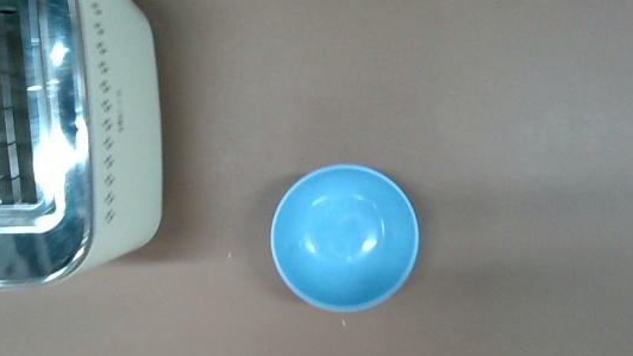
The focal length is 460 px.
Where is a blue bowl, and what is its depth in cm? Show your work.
Position in the image: (344, 226)
Edge pixels: (292, 290), (397, 186)
Size in pixels = sqrt((397 - 292)^2 + (290 - 186)^2) = 148 px
Physical size ≈ 13.8 cm
Distance = focal length * physical size / size in pixels = 460 * 13.8 / 148 = 42.9 cm
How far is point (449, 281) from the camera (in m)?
0.476
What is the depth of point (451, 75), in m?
0.446
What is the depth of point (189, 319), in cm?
49.5
